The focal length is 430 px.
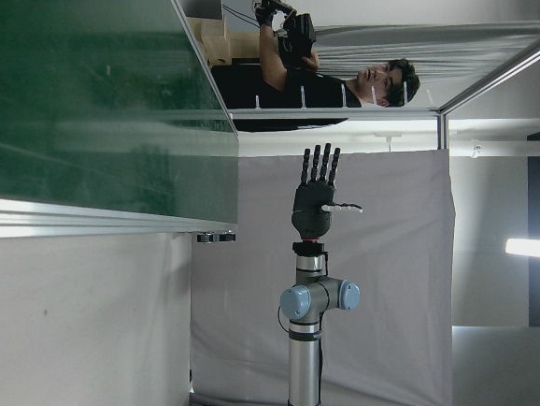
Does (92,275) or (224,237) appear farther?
(224,237)

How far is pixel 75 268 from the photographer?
0.699m

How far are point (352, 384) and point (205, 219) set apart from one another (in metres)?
1.088

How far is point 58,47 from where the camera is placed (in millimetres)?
244

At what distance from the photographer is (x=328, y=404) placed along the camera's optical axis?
154.6cm

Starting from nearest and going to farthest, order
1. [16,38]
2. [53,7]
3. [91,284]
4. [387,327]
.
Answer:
[16,38], [53,7], [91,284], [387,327]

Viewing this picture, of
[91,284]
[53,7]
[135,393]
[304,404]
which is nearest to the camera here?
[53,7]

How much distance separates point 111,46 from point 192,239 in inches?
51.94

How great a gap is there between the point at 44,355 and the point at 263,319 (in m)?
1.047

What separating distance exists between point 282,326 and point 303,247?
402 millimetres

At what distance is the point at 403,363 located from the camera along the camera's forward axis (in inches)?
61.07

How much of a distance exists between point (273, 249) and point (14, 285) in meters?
1.116

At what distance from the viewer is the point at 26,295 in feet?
1.847

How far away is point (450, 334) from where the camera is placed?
1.554 meters

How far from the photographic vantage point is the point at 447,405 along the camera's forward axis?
5.052 feet

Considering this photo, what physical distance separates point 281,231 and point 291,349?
1.908 ft

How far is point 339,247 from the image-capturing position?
157.7 cm

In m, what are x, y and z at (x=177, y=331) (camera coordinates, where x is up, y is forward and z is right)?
(-0.417, 1.397, -0.299)

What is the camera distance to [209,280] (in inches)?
63.08

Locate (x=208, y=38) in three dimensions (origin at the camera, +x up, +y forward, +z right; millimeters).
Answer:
(660, 1722, -246)

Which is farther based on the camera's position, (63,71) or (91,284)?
(91,284)

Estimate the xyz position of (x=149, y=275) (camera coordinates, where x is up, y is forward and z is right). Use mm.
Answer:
(-183, 1085, -306)

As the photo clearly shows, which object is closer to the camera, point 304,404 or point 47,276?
point 47,276
